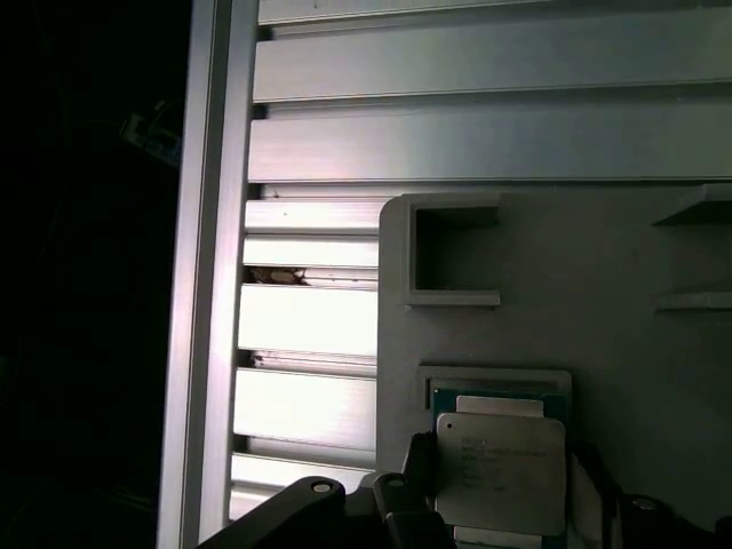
Q: Work out how far the slatted aluminium table @ (456, 126) is from the camera's viewpoint. Use cm.
A: The slatted aluminium table @ (456, 126) sits about 18.8 cm away.
Q: At what distance from the camera does the cpu @ (500, 471) appear? Use cm.
A: Looks like 13.5 cm.
Q: Estimate the distance from the camera to the grey fixture tray @ (642, 253). Use cm.
A: Somewhere near 15.9 cm.
Q: If you measured from the camera, would the point at (175, 57) or the point at (223, 233) be closer?
A: I'd say the point at (223, 233).
Q: Estimate depth: the point at (629, 440). Use cm.
A: I'd say 15.5 cm.
Q: Straight-line distance, the cpu @ (500, 471) to the slatted aluminium table @ (456, 126)? Use cm.
A: Close to 13.2 cm.
Q: how far apart the point at (504, 511) and the point at (328, 312)
Use cm.
A: ~10.1 cm
